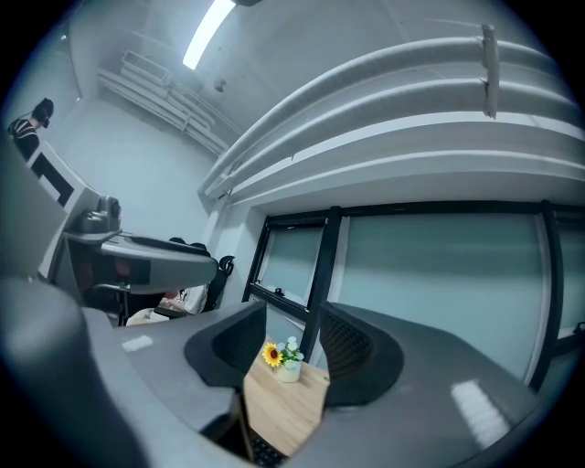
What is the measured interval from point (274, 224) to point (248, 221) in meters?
0.307

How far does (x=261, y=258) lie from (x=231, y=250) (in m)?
0.361

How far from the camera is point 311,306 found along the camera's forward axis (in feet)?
3.077

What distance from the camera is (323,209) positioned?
3.974ft

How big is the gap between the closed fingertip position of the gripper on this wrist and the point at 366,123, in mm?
851

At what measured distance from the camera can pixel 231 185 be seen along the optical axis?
4.881ft

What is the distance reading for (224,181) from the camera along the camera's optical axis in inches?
59.26

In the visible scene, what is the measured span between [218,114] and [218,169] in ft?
4.160

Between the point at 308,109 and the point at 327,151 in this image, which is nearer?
the point at 308,109

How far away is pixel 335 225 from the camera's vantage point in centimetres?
106.4

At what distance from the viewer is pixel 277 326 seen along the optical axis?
1163mm

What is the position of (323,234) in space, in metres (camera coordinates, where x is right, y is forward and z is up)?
(0.255, 1.122, 0.002)

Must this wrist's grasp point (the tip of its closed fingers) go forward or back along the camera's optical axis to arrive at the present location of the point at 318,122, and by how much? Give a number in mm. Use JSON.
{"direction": "forward", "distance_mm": 531}

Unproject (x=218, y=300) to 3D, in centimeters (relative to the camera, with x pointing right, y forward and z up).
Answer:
(-80.0, 132.1, -71.6)

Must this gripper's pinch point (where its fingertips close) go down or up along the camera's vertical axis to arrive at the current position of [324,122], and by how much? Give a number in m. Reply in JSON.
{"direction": "up", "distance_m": 0.668}

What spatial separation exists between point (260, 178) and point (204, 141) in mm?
1372

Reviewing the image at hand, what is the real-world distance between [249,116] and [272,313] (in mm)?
2596

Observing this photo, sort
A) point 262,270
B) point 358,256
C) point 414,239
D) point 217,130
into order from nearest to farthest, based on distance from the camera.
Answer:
point 414,239, point 358,256, point 262,270, point 217,130

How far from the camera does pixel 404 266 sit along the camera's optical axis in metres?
0.710

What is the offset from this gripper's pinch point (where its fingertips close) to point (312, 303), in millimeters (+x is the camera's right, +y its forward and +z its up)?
(152, 833, -452)

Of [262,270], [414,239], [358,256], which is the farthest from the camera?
[262,270]

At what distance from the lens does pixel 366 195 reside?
83.0 cm

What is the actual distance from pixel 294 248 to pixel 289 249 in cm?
7.6

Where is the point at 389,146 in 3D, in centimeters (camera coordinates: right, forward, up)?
(56.6, 62.1, 51.1)

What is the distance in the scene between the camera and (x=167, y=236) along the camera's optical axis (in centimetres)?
163.9

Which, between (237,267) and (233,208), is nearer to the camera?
(237,267)

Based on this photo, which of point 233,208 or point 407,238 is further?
point 233,208
